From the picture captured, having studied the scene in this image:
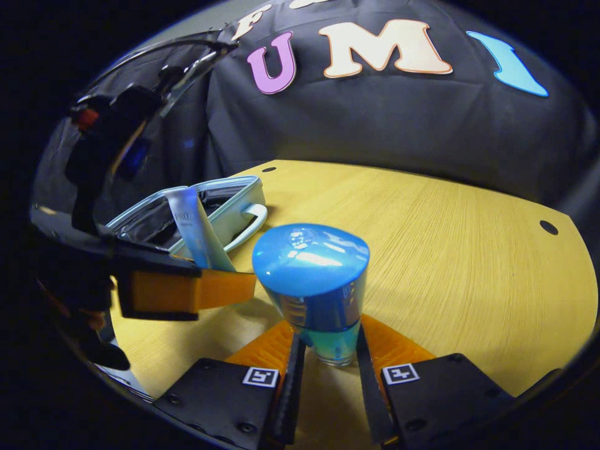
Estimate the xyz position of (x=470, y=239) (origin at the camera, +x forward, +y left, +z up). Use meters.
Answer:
(0.219, -0.251, -0.022)

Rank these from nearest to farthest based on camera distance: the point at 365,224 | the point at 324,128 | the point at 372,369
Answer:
the point at 372,369 → the point at 365,224 → the point at 324,128

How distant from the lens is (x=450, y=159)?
1.322ft

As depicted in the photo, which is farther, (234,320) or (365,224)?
(365,224)

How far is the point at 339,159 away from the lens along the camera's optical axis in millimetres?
659

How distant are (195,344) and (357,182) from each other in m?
0.496

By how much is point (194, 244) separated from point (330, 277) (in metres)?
0.135

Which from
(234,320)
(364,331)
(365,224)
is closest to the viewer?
(364,331)

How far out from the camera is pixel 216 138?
40.91 inches

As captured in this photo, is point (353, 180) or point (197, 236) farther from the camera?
point (353, 180)

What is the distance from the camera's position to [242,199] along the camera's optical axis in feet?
1.152

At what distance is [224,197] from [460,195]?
53.3 centimetres

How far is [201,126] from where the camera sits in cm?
97.9

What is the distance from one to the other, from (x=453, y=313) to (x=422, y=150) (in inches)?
19.57

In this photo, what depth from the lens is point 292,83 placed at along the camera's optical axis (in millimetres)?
556

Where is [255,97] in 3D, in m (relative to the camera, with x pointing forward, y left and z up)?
(0.711, 0.223, 0.640)

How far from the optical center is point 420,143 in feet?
1.440

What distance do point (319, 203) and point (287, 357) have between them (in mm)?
357

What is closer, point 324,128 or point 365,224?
point 365,224

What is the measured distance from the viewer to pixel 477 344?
0.094 m

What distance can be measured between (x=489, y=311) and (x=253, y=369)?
0.223 m

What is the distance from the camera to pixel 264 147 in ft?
2.899

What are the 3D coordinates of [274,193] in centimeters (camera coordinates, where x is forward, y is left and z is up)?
(51.4, 6.7, 9.3)
